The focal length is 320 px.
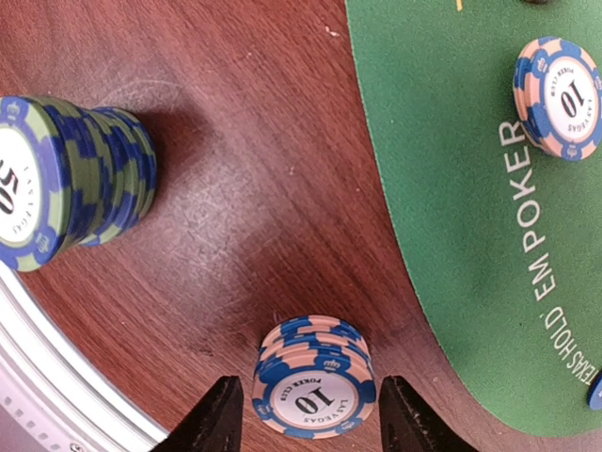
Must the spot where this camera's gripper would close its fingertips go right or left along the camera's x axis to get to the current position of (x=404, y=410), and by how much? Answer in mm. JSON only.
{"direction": "right", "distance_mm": 24}

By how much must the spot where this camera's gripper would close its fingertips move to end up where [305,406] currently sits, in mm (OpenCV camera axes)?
(-2, 1, -5)

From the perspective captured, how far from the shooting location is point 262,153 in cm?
9.0

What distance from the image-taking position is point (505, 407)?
11.7 cm

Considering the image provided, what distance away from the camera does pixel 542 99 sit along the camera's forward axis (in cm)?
7.2

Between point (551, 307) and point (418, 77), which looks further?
point (551, 307)

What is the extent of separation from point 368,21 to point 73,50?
99mm

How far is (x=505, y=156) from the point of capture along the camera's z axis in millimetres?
87

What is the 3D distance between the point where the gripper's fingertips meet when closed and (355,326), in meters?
0.028

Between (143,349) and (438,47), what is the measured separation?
0.488ft

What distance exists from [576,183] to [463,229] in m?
0.054

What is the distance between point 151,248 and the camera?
3.86 inches

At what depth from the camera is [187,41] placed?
0.081 meters

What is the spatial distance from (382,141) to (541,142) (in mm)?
53

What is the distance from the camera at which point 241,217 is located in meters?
0.095

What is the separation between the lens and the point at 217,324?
105 mm

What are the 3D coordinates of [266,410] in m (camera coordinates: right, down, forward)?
(-0.012, 0.058, 0.088)

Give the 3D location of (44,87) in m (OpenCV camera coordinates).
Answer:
(-0.096, -0.050, 0.082)

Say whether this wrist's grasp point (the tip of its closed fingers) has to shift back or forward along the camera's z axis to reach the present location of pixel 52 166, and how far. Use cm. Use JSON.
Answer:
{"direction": "back", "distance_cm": 4.5}

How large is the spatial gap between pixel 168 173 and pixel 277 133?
36 millimetres

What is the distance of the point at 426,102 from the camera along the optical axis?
0.084 m

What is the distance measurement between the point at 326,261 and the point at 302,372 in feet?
0.114

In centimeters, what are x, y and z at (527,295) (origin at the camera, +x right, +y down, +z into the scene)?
(8.5, 2.7, 10.0)
